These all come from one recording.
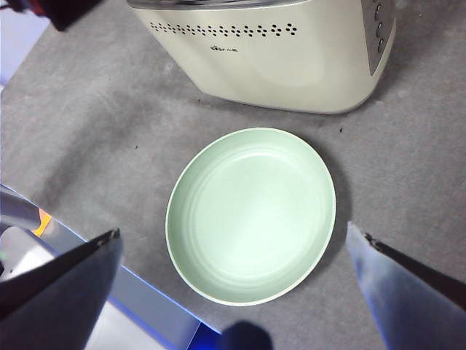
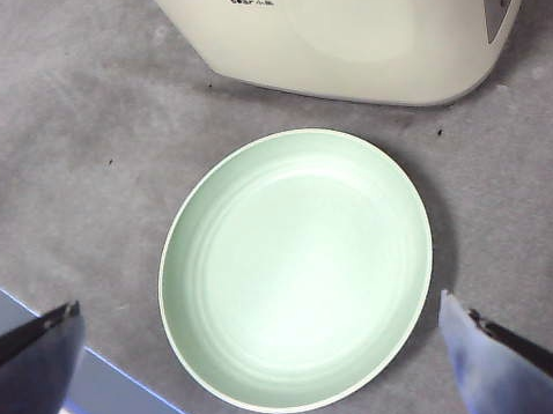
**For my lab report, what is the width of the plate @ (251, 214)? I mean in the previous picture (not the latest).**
Approximately 198 millimetres.

